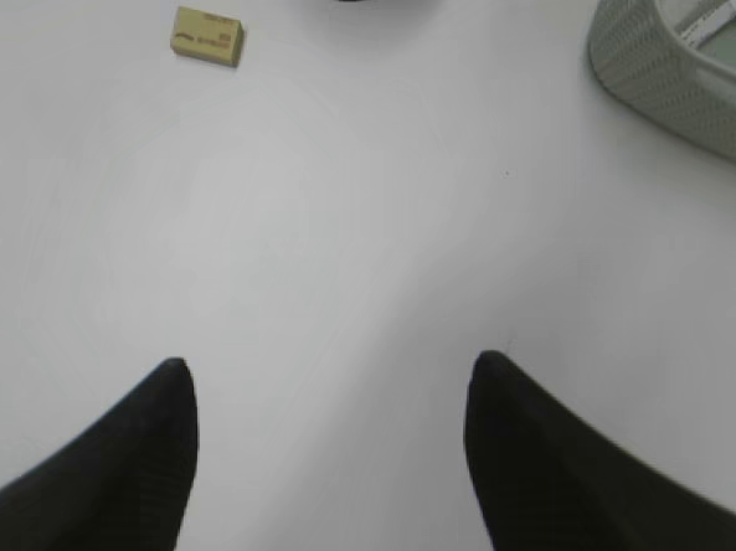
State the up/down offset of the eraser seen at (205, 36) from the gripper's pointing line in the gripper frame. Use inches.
2.2 up
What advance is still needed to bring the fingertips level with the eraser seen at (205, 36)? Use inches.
8.9
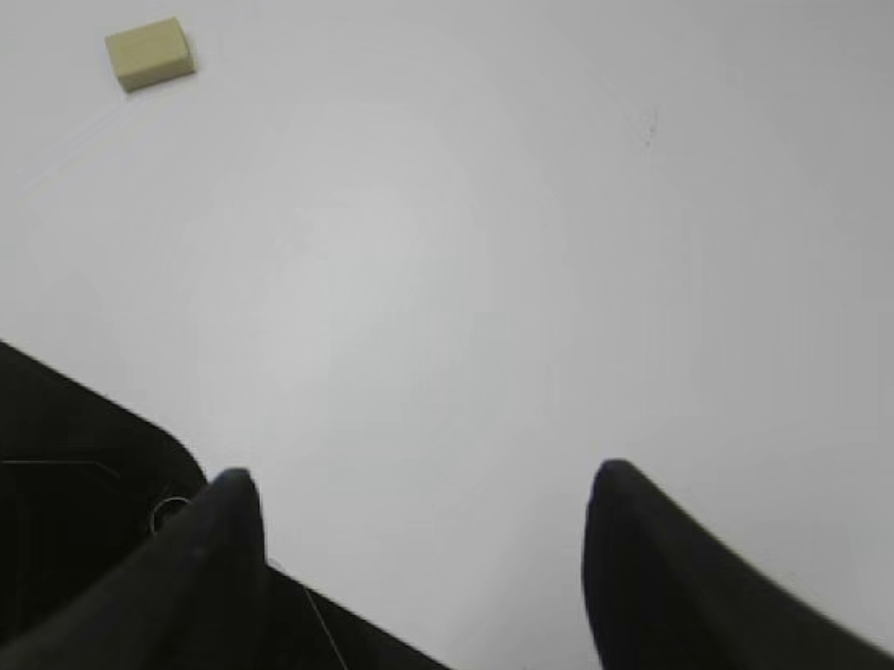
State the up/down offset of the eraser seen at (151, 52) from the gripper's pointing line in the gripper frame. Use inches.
2.0 up
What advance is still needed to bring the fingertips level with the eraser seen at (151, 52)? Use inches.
10.2
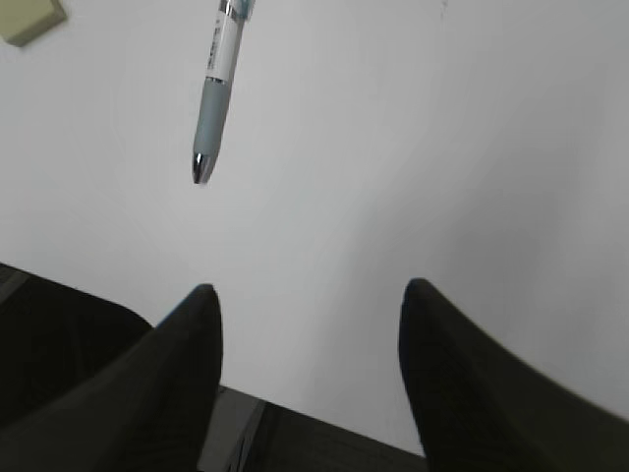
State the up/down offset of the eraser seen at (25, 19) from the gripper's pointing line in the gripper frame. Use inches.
2.5 up
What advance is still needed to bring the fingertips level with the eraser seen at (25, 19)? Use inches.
6.7
